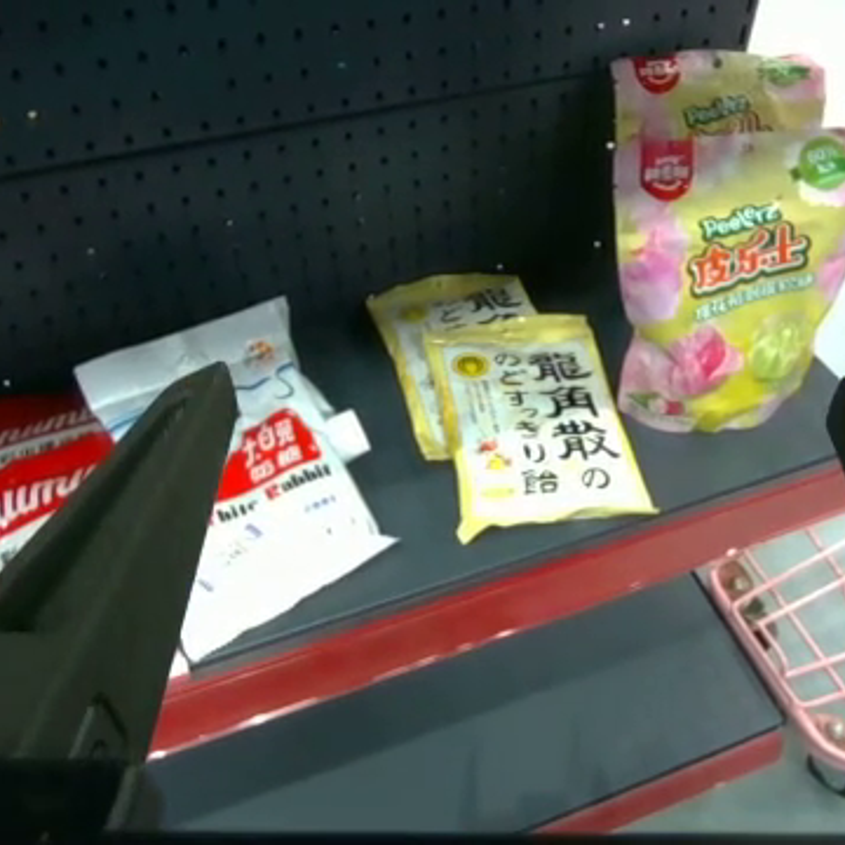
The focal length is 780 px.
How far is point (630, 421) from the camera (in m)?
0.571
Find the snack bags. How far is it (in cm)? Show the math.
Pixel: (541, 435)
Edges: (450, 436), (616, 409)
Apparent size = √((616 − 450)² + (436 − 409)²) = 168 px
Real size ≈ 12.1 cm
Distance = focal length × real size / apparent size = 780 × 12.1 / 168 = 56.2 cm
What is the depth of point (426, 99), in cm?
56.0
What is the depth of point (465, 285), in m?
0.657
